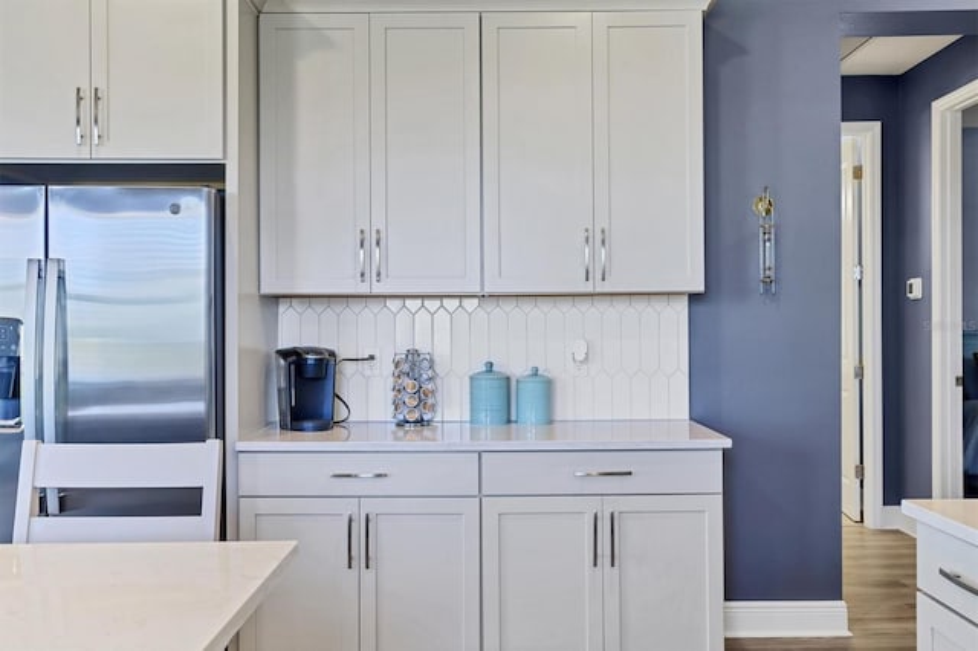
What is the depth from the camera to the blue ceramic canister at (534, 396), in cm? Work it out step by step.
Opposite edges: (534, 366), (534, 425)
True size across the line of sight ≈ 22.6 cm
Apparent size = 425 − 366 = 59 px
Focal length ≈ 660 px
Depth = focal length × true size / apparent size = 660 × 22.6 / 59 = 252.8 cm
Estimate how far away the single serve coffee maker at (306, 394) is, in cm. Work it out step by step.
Opposite edges: (305, 346), (305, 431)
True size across the line of sight ≈ 31.3 cm
Apparent size = 431 − 346 = 85 px
Depth = focal length × true size / apparent size = 660 × 31.3 / 85 = 243.0 cm
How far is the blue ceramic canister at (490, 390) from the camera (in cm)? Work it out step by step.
Opposite edges: (489, 361), (489, 426)
True size across the line of sight ≈ 24.8 cm
Apparent size = 426 − 361 = 65 px
Depth = focal length × true size / apparent size = 660 × 24.8 / 65 = 251.8 cm
